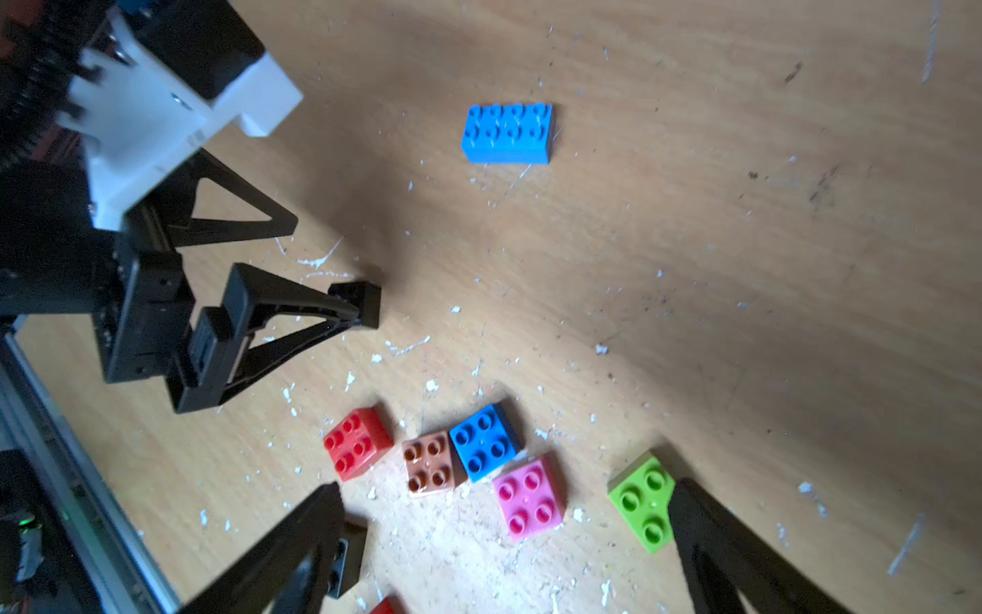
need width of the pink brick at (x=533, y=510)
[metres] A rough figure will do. 0.03 metres
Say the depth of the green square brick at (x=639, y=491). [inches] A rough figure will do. 7 inches
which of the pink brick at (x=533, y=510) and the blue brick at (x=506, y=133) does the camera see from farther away The blue brick
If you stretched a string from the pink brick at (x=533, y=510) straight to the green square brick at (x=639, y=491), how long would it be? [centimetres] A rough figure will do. 6 centimetres
